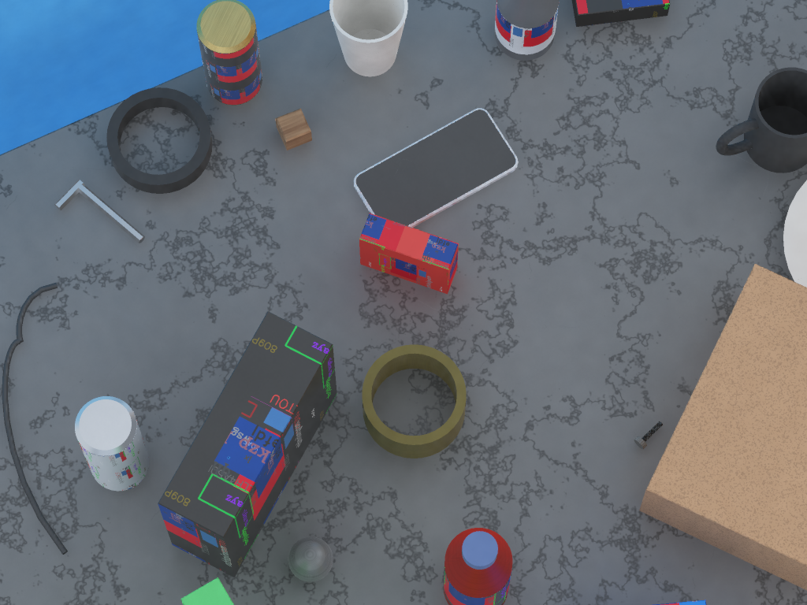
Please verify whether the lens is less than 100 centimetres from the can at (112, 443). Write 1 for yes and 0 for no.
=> 0
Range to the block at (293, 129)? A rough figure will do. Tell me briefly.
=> 266 centimetres from the camera.
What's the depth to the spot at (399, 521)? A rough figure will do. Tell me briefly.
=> Looks like 258 centimetres.
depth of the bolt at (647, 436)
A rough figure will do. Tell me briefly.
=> Close to 259 centimetres.
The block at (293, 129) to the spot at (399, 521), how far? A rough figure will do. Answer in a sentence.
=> My estimate is 38 centimetres.
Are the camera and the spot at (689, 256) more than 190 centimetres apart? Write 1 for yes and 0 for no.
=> 1
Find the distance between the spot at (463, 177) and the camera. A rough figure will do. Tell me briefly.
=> Estimated at 267 centimetres.
